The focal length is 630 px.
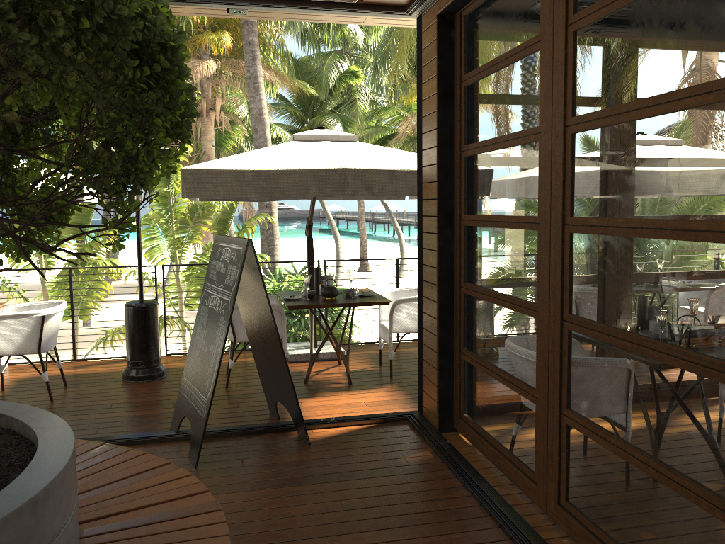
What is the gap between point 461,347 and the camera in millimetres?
4255

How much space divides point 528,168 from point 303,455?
7.40 ft

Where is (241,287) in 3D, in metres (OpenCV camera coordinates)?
(-0.86, 0.19, 4.44)

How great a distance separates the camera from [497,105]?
3.62m

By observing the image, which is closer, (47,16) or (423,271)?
(47,16)

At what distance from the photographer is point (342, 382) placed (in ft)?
18.7

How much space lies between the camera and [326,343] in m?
6.95

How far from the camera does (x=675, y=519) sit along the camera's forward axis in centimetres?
226

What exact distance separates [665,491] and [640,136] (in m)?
1.33

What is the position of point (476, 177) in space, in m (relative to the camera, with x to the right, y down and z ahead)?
(0.71, -0.52, 3.95)

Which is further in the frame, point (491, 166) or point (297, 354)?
point (297, 354)

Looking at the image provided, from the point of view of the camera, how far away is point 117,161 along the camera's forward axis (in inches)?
54.1

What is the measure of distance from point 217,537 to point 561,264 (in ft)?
6.18

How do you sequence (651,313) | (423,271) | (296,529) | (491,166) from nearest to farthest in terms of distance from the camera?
1. (651,313)
2. (296,529)
3. (491,166)
4. (423,271)

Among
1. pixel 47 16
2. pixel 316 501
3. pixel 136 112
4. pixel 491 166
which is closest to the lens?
pixel 47 16

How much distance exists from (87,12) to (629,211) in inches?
80.3

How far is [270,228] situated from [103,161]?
11646mm

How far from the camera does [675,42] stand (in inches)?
86.5

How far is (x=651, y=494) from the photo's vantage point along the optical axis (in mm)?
2392

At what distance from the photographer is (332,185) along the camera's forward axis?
4704mm

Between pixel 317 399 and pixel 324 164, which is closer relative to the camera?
pixel 324 164

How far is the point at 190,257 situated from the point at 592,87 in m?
51.7

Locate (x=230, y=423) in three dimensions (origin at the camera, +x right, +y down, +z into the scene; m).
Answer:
(-0.98, 1.21, 4.64)
